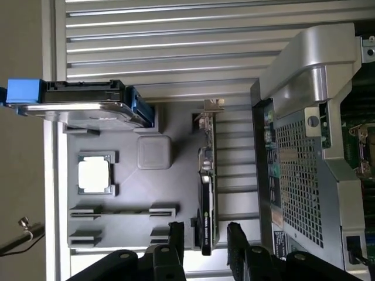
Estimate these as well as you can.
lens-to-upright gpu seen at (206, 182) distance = 25.8 cm
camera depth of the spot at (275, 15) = 34.9 cm
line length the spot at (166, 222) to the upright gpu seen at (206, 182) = 11.1 cm
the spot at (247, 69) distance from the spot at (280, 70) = 12.7 cm
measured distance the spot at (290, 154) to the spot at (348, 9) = 27.4 cm
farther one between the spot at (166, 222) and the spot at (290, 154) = the spot at (166, 222)
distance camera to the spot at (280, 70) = 22.5 cm
